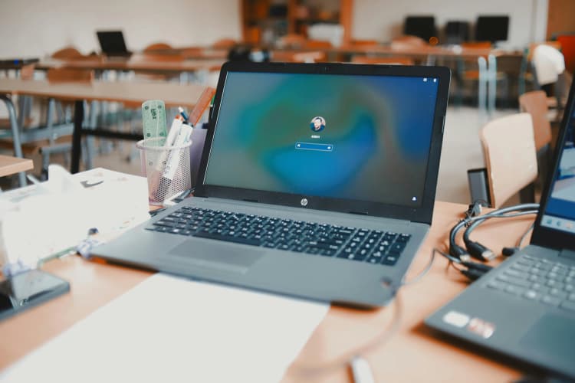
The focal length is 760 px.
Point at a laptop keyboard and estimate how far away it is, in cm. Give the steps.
Pixel: (287, 234)
Edges: (156, 222), (402, 250)
Apparent span = √((402 − 156)² + (250 − 222)²) = 248 px
Real span ≈ 31.9 cm
Distance from the camera = focal length × real span ÷ apparent span = 760 × 31.9 ÷ 248 = 97.8 cm
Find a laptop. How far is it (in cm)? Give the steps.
Pixel: (306, 184)
Edges: (110, 260), (444, 110)
Apparent span = √((444 − 110)² + (260 − 110)²) = 366 px
Real span ≈ 50.3 cm
Distance from the camera = focal length × real span ÷ apparent span = 760 × 50.3 ÷ 366 = 104.4 cm
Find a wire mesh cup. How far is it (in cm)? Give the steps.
Pixel: (165, 168)
Edges: (158, 138), (170, 198)
Apparent span = √((170 − 158)² + (198 − 138)²) = 61 px
Real span ≈ 9.2 cm
Distance from the camera = focal length × real span ÷ apparent span = 760 × 9.2 ÷ 61 = 114.6 cm
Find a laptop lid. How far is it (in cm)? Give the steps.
Pixel: (328, 138)
Edges: (208, 135), (441, 138)
Apparent span = √((441 − 208)² + (138 − 135)²) = 233 px
Real span ≈ 32.8 cm
Distance from the camera = focal length × real span ÷ apparent span = 760 × 32.8 ÷ 233 = 107.0 cm
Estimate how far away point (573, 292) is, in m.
0.82
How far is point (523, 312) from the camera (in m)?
0.80
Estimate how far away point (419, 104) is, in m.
1.03
